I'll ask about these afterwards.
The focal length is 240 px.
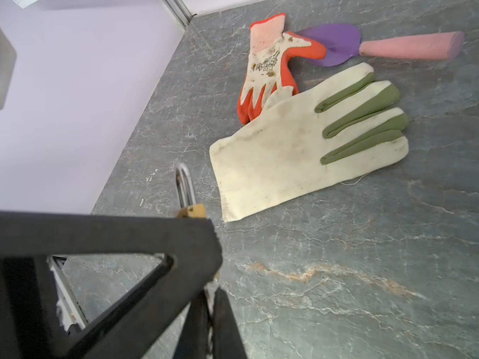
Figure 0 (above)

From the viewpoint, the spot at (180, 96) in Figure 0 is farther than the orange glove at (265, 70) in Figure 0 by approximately 13.0cm.
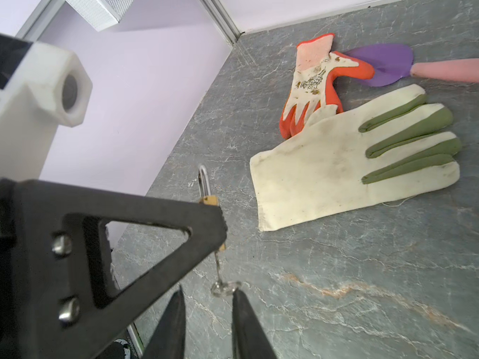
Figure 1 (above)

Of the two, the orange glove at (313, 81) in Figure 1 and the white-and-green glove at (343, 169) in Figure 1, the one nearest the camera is the white-and-green glove.
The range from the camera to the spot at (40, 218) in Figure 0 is 5.5cm.
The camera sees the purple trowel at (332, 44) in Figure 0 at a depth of 37.6cm.
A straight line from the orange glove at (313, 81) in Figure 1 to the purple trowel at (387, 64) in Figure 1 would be 10.4cm long.
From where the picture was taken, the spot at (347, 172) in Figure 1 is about 34.6cm away.
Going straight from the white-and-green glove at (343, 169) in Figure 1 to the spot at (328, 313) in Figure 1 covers 17.0cm.
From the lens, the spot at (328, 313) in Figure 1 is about 29.8cm away.
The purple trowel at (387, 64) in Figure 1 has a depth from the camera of 38.2cm.
